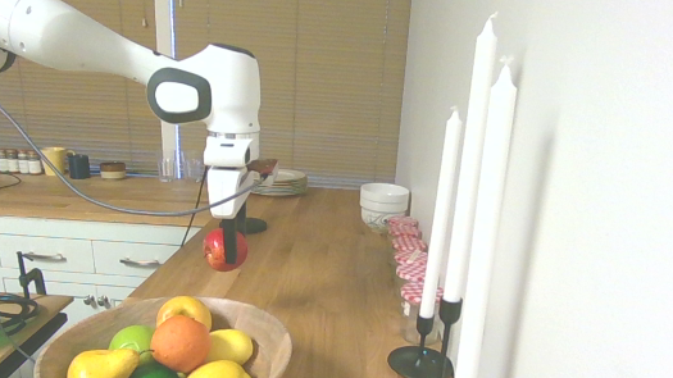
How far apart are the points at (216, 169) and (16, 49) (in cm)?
36.9
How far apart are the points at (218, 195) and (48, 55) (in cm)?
34.7
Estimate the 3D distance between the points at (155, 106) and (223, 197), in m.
0.179
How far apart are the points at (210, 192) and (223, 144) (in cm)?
8.2
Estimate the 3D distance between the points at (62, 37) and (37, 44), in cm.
3.6
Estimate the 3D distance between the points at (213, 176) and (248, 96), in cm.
13.5
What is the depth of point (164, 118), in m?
0.790
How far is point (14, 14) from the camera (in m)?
0.750
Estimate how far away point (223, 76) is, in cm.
75.8
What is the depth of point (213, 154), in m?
0.759
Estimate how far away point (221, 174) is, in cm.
76.2
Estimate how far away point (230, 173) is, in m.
0.762
